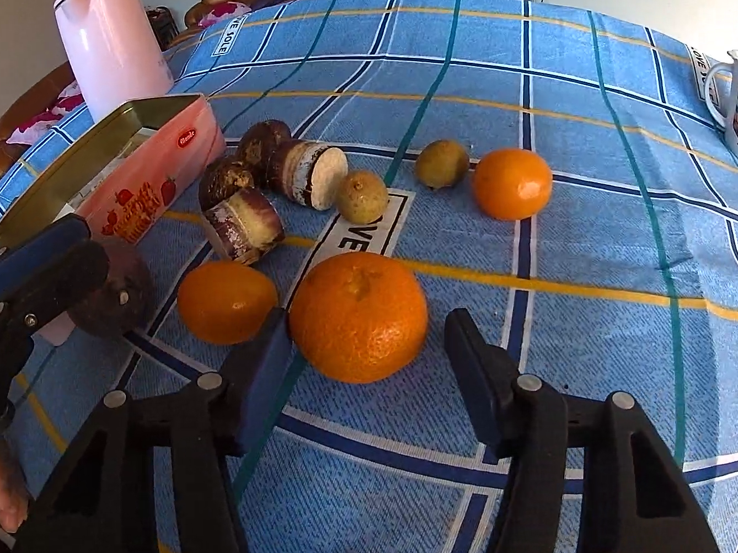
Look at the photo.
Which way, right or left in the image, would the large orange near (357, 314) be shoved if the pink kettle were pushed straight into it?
Right.
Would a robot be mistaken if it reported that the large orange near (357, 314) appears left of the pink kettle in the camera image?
Yes.
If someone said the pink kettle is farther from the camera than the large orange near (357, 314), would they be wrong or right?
Right.
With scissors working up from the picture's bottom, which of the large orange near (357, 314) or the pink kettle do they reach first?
The large orange.
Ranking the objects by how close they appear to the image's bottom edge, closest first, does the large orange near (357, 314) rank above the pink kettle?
Yes.
